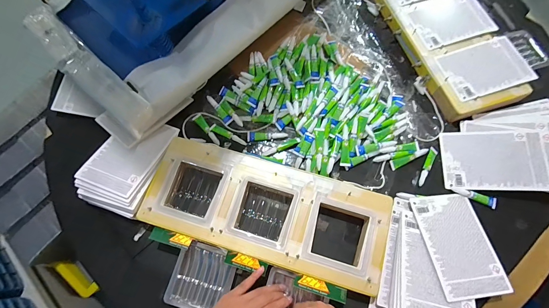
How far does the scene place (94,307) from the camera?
76.5 centimetres

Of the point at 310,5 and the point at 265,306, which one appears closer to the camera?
the point at 265,306

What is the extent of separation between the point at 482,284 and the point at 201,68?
62.4cm

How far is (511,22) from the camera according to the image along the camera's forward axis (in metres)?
0.654

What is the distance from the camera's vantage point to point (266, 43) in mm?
638

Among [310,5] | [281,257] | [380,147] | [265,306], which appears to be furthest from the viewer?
[310,5]

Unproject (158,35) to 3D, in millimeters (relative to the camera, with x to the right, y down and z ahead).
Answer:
(-215, -220, 513)

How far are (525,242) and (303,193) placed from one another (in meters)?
0.399

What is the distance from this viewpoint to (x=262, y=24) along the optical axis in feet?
1.975

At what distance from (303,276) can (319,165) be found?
0.202 meters

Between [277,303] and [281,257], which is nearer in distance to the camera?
[277,303]

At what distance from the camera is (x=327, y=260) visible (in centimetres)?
45.9

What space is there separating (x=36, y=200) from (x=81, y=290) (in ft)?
0.793

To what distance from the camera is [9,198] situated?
67.2cm

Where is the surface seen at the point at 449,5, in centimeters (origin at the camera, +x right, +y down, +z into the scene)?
(39.7, -33.7, 62.6)

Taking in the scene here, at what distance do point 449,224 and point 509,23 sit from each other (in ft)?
1.732

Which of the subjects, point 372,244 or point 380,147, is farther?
point 380,147

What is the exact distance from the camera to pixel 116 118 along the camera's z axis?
545mm

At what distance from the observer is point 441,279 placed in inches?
17.38

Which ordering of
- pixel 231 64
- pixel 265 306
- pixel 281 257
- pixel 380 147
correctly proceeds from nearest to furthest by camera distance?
pixel 265 306 → pixel 281 257 → pixel 380 147 → pixel 231 64

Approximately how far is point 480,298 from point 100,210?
2.208ft

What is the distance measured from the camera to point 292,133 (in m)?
0.578

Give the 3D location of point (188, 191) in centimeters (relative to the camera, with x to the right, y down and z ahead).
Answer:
(-15.7, 7.0, 50.8)
